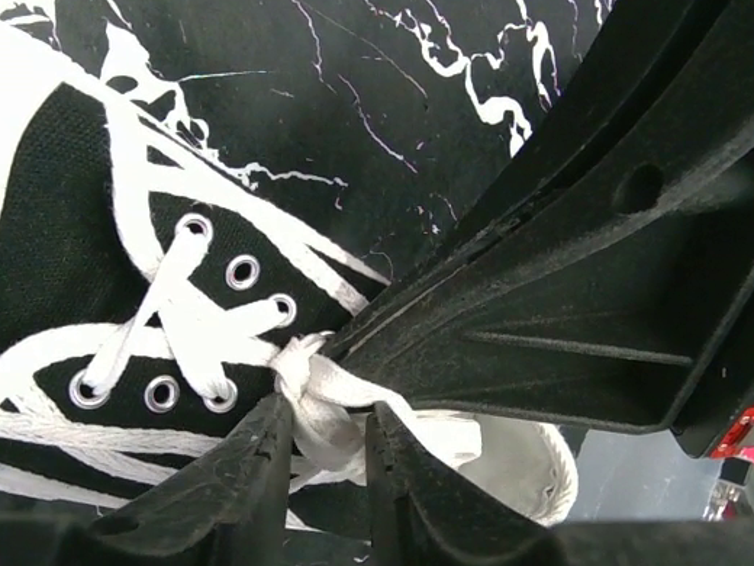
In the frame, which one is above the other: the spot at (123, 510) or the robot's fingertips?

The robot's fingertips.

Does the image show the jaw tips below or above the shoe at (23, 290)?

Below.

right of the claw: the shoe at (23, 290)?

No.

